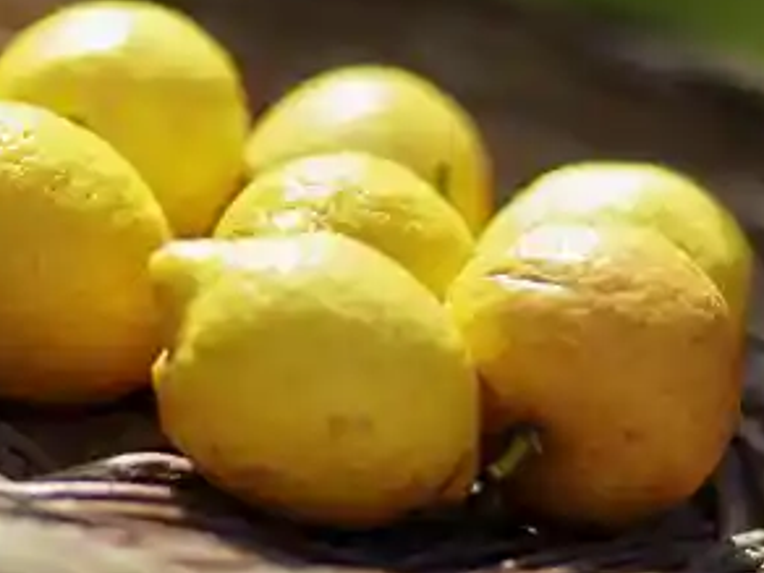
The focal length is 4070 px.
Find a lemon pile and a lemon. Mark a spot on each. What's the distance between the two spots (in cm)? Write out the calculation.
Lemon pile: pixel (173, 244), depth ≈ 81.4 cm
Lemon: pixel (315, 378), depth ≈ 77.1 cm
Gap in the image plane ≈ 3.8 cm
Depth gap = 81.4 - 77.1 = 4.3 cm
Distance = √(gap in the image plane² + depth gap²) = √(3.8² + 4.3²) = 5.7 cm
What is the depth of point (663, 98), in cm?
104.7
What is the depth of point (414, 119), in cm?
91.1
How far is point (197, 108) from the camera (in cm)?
89.3
